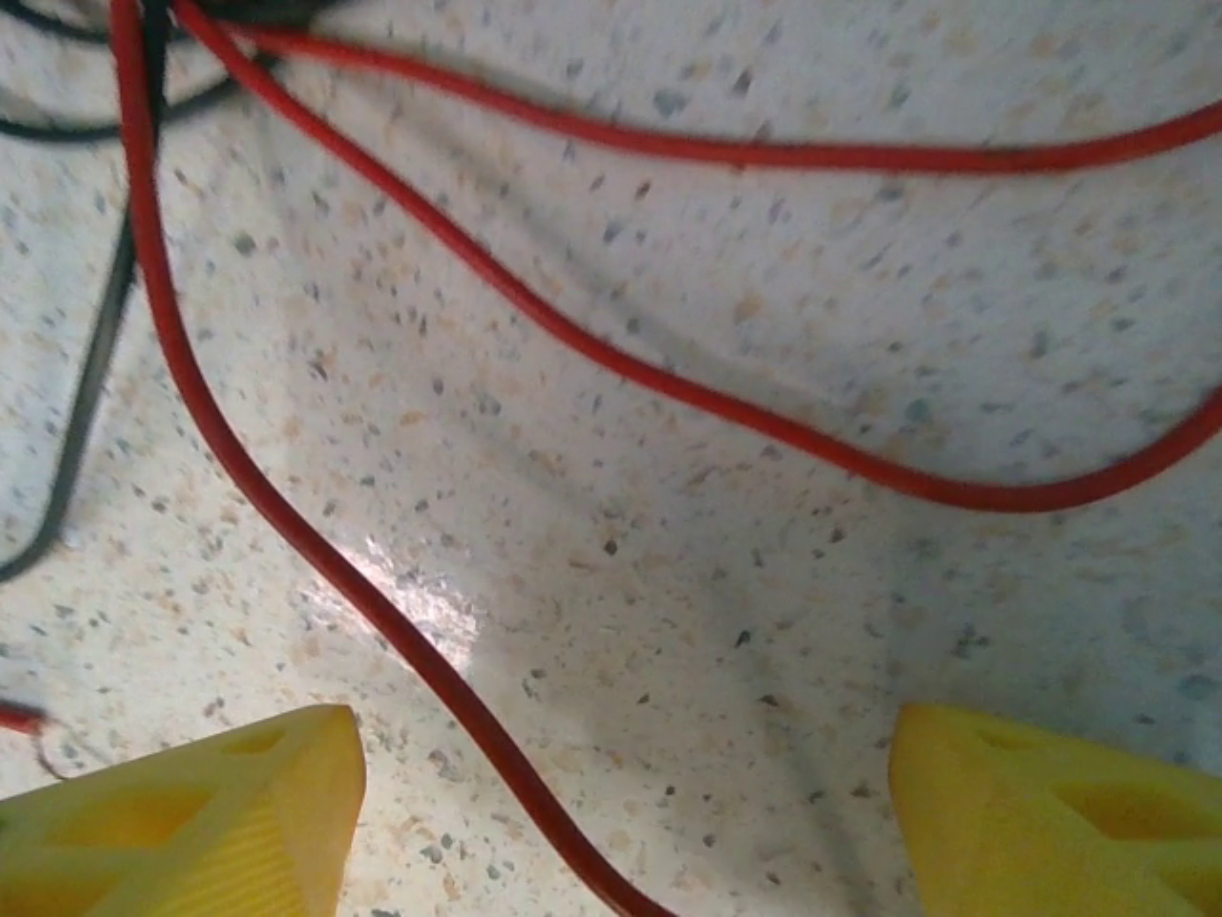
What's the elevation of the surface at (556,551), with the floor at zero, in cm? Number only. 0.0
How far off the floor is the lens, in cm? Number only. 10.1
